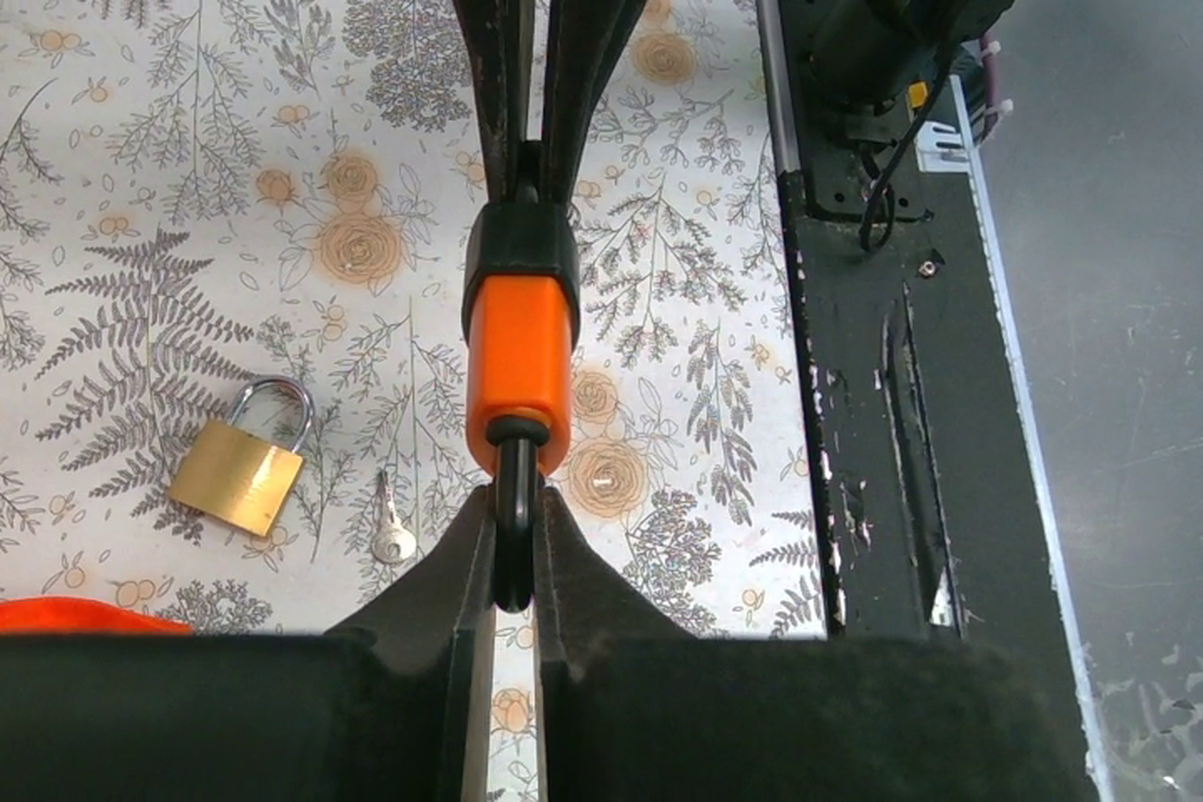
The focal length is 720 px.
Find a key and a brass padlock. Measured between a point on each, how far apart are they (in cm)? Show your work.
Key: at (393, 543), depth ≈ 33.3 cm
Brass padlock: at (236, 475), depth ≈ 31.4 cm
Offset across the image ≈ 7.4 cm
Depth offset = 33.3 - 31.4 = 1.9 cm
Distance = √(offset across the image² + depth offset²) = √(7.4² + 1.9²) = 7.6 cm
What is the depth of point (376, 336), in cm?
35.9
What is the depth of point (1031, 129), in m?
0.45
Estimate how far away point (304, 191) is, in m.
0.38
